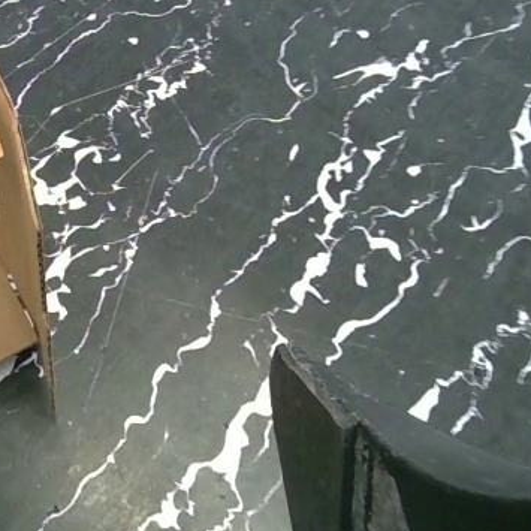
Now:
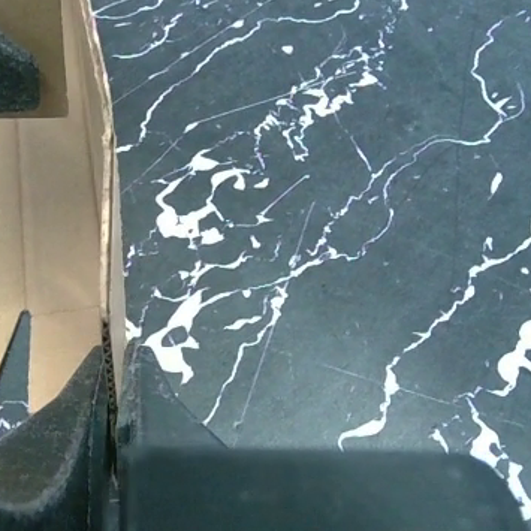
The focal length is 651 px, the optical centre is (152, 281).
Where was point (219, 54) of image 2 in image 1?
[76, 45]
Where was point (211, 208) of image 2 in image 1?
[75, 180]
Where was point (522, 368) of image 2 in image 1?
[307, 292]
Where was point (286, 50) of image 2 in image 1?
[132, 41]
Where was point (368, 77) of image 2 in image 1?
[199, 65]
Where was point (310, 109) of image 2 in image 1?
[152, 94]
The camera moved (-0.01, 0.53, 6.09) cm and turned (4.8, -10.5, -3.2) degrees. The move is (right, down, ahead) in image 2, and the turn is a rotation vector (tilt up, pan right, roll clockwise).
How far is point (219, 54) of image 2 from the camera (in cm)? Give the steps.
In image 1: (76, 45)
Lens distortion: small
With the camera's turn undone = (76, 45) rotated by (-4.8, 10.5, 3.2) degrees = (208, 105)
Parallax in y = 105 − 54 = 51 px
Pixels from centre = 105 − 281 = -176 px
Depth = (focal length × move down − pixels from centre × move ahead) / parallax = (651 × 0.53 − (-176) × 6.09) / 51 = (345.03 − (-1071.84)) / 51 = 1416.87 / 51 = 27.8 cm
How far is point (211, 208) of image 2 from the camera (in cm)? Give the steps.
In image 1: (75, 180)
Lens distortion: small
With the camera's turn undone = (75, 180) rotated by (-4.8, 10.5, 3.2) degrees = (199, 235)
Parallax in y = 235 − 208 = 27 px
Pixels from centre = 235 − 281 = -46 px
Depth = (focal length × move down − pixels from centre × move ahead) / parallax = (651 × 0.53 − (-46) × 6.09) / 27 = (345.03 − (-280.14)) / 27 = 625.17 / 27 = 23.2 cm
